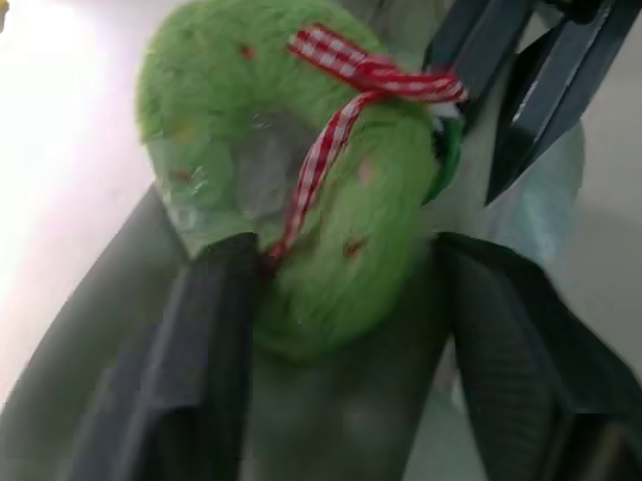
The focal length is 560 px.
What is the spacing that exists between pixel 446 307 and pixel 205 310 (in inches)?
1.75

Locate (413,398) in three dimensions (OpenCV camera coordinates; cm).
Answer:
(1.5, 2.6, 9.3)

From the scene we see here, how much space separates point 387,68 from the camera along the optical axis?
0.316 ft

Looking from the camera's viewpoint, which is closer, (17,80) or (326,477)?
(326,477)

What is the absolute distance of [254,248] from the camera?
3.74 inches

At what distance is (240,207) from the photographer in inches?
4.34

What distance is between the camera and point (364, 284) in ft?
0.288

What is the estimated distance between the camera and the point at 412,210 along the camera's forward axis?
9.1 centimetres

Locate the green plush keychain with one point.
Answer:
(291, 170)

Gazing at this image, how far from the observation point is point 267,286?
0.094 meters

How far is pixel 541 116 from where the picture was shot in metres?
0.112

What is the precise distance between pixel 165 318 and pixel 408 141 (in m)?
0.047

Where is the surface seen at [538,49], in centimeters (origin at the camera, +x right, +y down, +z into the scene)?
(4.5, -4.0, 11.6)

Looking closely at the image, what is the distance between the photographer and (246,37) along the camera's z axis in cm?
10.0

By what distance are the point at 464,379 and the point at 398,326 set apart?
0.046 feet

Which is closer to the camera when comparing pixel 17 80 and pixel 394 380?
pixel 394 380

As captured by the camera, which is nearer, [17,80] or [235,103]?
[235,103]
